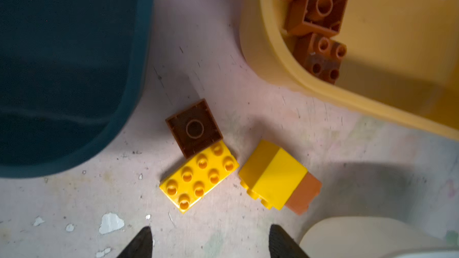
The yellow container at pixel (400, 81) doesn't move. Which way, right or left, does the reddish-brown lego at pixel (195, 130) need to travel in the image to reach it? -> right
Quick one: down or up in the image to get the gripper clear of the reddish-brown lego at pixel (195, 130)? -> down
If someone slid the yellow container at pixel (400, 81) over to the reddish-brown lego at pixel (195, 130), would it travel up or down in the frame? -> down
